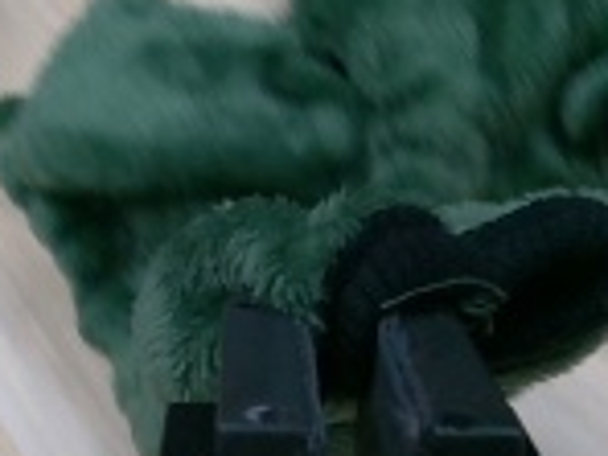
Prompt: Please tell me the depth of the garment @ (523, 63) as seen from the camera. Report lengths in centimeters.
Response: 20.1 centimeters from the camera.

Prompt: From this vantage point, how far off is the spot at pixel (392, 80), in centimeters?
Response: Estimated at 19.6 centimeters.

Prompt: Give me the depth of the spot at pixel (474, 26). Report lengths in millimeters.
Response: That's 204 millimeters.

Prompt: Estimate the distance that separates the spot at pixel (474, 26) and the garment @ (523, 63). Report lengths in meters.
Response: 0.014 meters or so.

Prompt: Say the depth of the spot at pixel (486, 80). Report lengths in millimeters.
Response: The spot at pixel (486, 80) sits about 203 millimeters away.

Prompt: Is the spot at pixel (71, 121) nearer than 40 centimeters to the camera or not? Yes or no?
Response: Yes.

